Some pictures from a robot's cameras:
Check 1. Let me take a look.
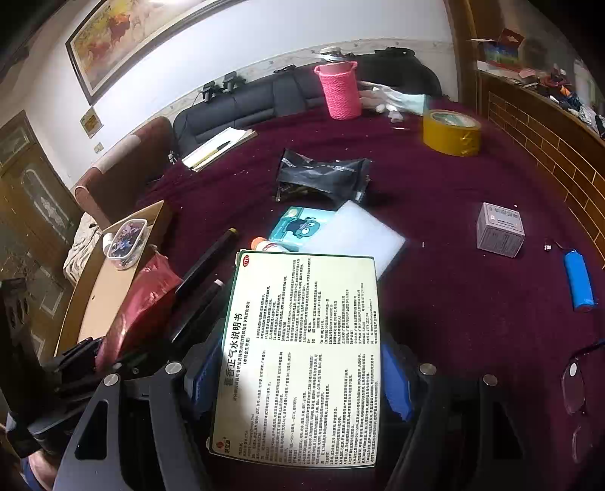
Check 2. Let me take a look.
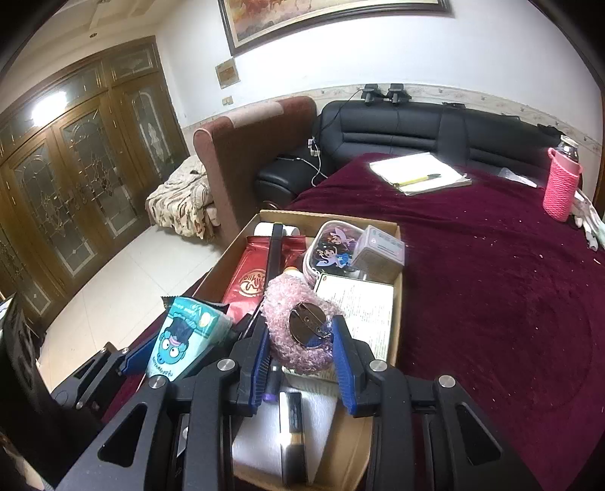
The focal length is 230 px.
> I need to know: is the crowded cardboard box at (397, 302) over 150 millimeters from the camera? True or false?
True.
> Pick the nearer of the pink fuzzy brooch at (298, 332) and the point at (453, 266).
It's the pink fuzzy brooch at (298, 332).
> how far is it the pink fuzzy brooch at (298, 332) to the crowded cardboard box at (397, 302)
roughly 128 millimeters
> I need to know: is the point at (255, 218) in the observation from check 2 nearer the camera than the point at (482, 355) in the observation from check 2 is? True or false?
False.
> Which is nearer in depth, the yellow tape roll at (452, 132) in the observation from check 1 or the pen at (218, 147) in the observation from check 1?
The yellow tape roll is nearer the lens.
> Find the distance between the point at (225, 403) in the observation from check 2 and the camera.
About 64 millimeters from the camera.
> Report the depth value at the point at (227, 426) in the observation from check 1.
Its depth is about 73 millimeters.
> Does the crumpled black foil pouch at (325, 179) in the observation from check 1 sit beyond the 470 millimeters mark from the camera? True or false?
False.
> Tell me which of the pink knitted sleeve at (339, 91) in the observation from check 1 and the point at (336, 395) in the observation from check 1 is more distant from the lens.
The pink knitted sleeve at (339, 91) in the observation from check 1, I'd say.
